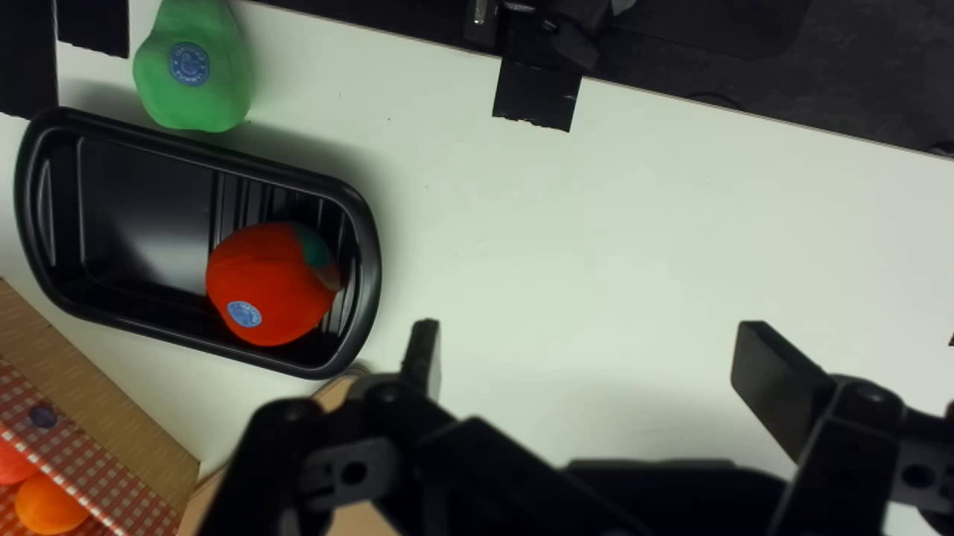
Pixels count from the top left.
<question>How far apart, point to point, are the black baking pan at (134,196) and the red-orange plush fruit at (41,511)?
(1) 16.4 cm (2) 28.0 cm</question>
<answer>2</answer>
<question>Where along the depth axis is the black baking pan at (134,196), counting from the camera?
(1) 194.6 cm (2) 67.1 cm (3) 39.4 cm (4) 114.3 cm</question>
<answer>3</answer>
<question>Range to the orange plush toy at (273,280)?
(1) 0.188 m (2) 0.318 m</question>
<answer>2</answer>
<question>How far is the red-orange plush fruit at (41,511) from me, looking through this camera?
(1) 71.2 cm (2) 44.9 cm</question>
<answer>2</answer>
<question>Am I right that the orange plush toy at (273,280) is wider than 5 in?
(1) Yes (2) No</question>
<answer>2</answer>
